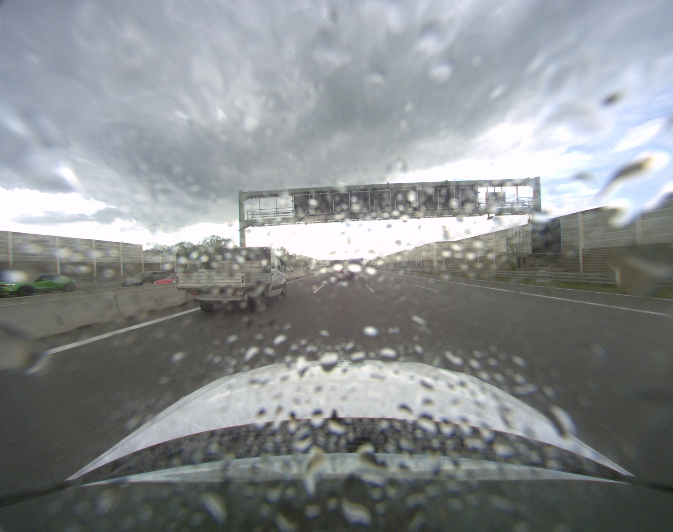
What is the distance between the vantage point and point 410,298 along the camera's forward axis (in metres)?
11.4

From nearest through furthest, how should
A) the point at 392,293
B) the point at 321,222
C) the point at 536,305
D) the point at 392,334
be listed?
the point at 392,334, the point at 536,305, the point at 392,293, the point at 321,222

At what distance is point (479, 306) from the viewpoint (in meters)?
8.91

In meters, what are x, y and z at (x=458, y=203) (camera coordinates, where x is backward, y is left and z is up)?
(-20.74, -9.68, 4.94)

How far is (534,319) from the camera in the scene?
22.0ft

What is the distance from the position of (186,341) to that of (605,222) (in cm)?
2718

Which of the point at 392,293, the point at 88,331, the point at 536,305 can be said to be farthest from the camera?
the point at 392,293

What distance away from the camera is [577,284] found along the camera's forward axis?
18.7 meters

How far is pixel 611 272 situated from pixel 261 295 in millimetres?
21491

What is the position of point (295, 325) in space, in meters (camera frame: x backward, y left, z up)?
(-6.54, 1.18, -1.56)

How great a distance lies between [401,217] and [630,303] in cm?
1639

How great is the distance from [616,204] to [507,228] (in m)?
12.1

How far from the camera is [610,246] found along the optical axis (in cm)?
1842

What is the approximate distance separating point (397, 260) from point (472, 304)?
70138 millimetres

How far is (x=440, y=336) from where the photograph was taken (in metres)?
5.37

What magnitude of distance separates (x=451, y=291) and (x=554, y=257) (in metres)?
16.7

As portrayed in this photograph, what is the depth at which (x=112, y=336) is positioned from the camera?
567 centimetres

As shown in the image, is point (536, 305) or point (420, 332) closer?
point (420, 332)

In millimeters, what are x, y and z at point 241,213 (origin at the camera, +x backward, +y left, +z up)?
(-22372, 8898, 4435)

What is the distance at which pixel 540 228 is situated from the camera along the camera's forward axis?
21328 mm

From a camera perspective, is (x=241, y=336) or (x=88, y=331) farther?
(x=88, y=331)

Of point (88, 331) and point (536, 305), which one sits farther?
point (536, 305)

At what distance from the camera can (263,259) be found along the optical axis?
9.53m
